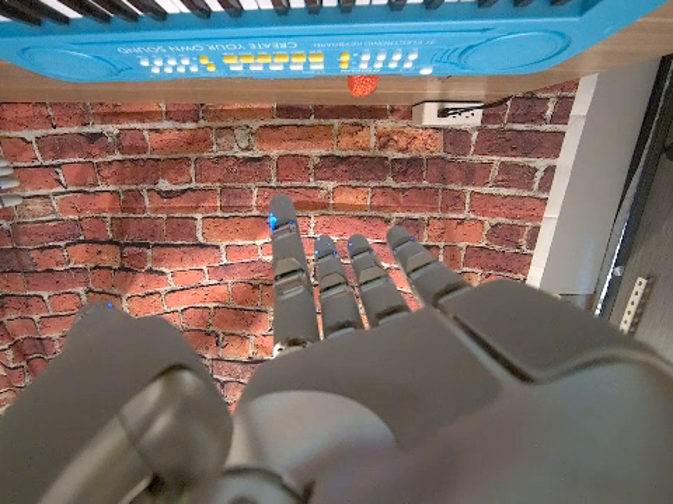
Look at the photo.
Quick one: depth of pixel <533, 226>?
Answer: 87.2 cm
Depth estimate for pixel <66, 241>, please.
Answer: 79.8 cm
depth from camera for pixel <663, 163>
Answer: 157.3 cm
